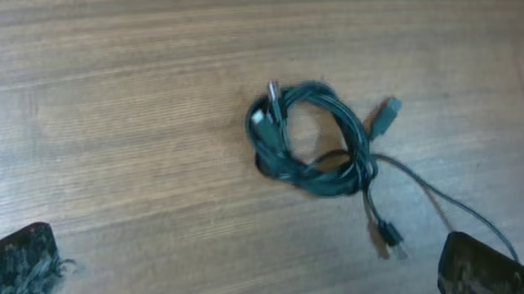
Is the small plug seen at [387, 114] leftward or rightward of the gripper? right
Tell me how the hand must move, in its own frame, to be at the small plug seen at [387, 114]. right: 11.4 cm, down: 9.1 cm, forward: 24.1 cm
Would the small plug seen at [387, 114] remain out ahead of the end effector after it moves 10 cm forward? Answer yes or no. yes
